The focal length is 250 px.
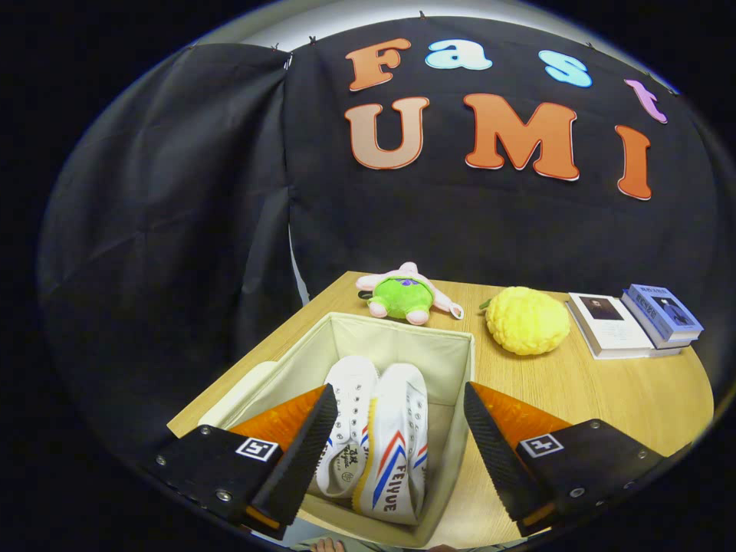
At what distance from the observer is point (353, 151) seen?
0.80 meters

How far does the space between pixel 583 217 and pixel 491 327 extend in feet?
1.76

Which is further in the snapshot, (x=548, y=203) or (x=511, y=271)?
(x=511, y=271)

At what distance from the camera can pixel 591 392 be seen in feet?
0.84

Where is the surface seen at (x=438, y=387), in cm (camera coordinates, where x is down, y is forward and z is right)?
(16.9, 29.2, 8.9)

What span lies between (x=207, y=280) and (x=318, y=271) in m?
0.49

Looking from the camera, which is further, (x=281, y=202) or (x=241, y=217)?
(x=281, y=202)

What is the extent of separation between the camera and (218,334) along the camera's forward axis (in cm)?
86.9

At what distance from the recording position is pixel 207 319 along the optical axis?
0.82 m

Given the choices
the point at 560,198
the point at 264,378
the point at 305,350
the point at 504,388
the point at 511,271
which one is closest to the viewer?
the point at 264,378

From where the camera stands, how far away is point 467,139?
2.030 feet

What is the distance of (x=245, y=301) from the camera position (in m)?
0.99

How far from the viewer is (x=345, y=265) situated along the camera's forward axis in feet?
3.39

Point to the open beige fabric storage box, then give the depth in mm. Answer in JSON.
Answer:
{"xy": [401, 338], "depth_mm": 289}

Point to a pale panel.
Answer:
[241,395]

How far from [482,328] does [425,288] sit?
6.48 inches

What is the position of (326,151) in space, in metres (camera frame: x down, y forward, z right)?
(-0.540, 0.841, -0.170)

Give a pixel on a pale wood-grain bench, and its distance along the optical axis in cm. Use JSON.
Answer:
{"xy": [592, 391], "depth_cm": 25.8}

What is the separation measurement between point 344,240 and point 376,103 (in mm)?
616

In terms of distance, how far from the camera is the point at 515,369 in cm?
36.8
